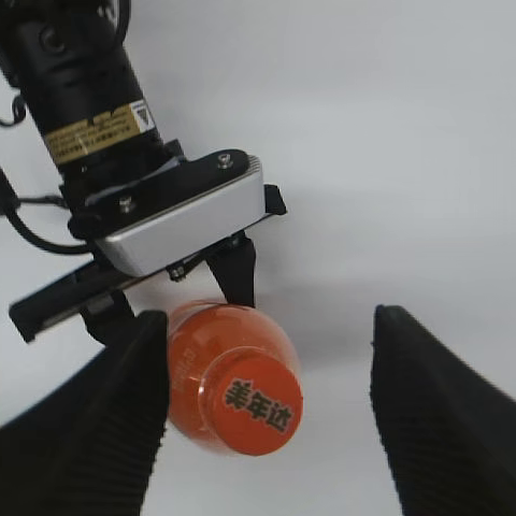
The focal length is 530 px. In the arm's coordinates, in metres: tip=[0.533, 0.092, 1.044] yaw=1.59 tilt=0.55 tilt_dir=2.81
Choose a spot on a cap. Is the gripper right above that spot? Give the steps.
Cap: pixel (258, 401)
Where the gripper would land: (223, 320)
Offset right in the image ≈ 0.004 m
Offset up in the image ≈ -0.020 m
Image right, in the arm's axes = (cos(yaw), sin(yaw)) = (cos(1.59), sin(1.59)) = (-0.019, 1.000)
Image up, in the arm's axes = (-sin(yaw), cos(yaw)) = (-1.000, -0.019)
Move = offset right × image right + offset up × image up = 0.004 × (-0.019, 1.000) + (-0.020) × (-1.000, -0.019) = (0.020, 0.004) m
Goal = tip + move = (0.533, 0.092) + (0.020, 0.004) = (0.553, 0.096) m
Distance to move = √(0.020² + 0.004²) = 0.02040 m
Lined up (within 0.02 m)? 0.02040 ≥ 0.02, so no
